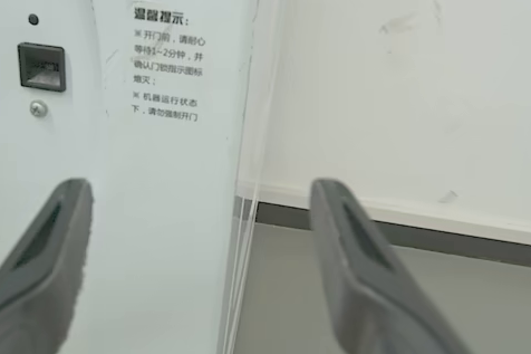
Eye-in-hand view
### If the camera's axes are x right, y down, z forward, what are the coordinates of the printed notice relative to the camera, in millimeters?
-9, -48, 221

